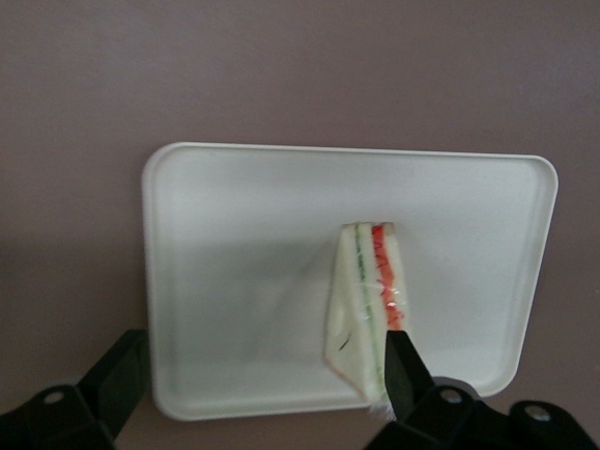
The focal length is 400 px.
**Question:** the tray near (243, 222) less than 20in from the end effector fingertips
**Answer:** yes

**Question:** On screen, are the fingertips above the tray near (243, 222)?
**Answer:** no

